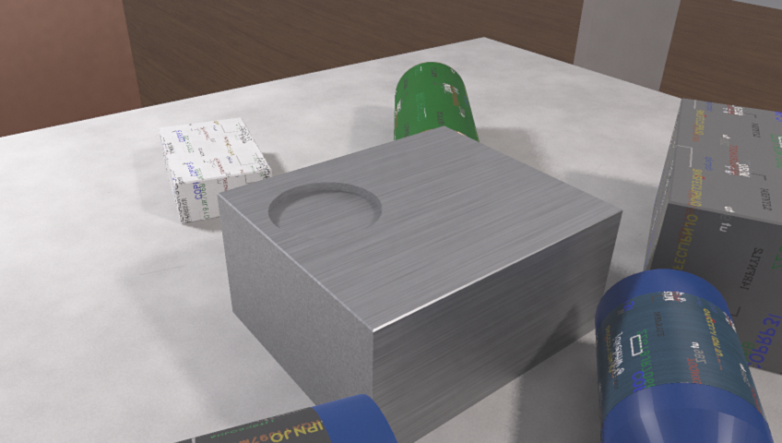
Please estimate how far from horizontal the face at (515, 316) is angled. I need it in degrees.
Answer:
90°
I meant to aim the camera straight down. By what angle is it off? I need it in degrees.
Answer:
59°
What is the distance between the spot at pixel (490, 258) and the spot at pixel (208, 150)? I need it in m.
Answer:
0.23 m
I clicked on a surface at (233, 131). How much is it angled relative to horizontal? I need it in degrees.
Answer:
0°
